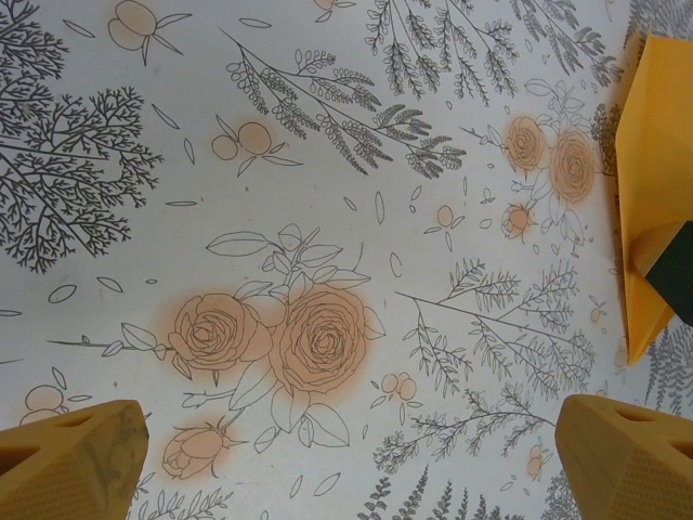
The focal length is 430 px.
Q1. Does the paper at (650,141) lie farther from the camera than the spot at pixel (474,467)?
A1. Yes

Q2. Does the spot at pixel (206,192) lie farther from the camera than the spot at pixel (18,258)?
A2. Yes

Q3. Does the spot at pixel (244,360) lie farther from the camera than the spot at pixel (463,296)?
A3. No

